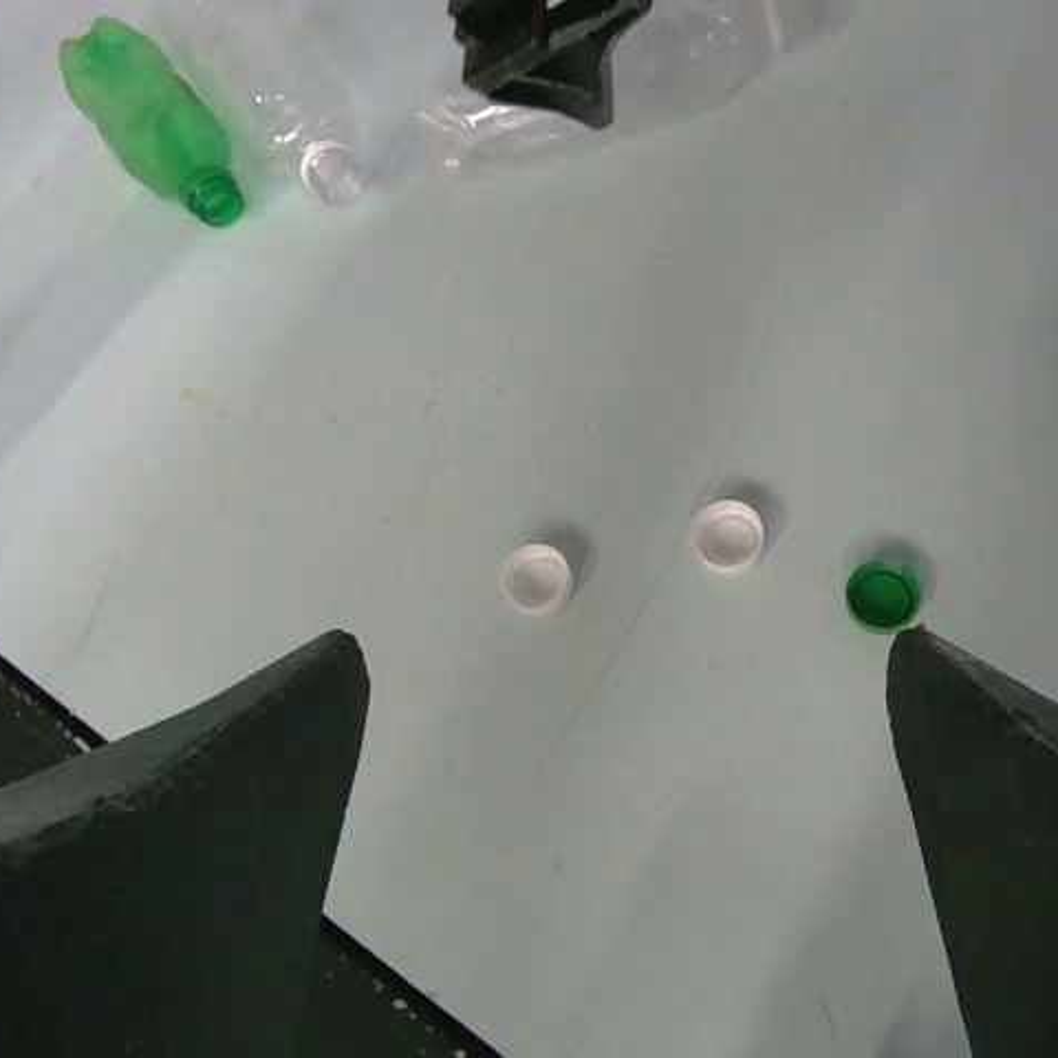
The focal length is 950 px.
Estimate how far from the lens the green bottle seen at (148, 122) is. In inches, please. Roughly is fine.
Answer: ~21 in.
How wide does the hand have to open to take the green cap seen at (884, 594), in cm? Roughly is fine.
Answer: ~3 cm.
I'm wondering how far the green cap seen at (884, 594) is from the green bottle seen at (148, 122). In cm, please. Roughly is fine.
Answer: ~47 cm.
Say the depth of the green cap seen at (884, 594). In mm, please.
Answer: ~393 mm.
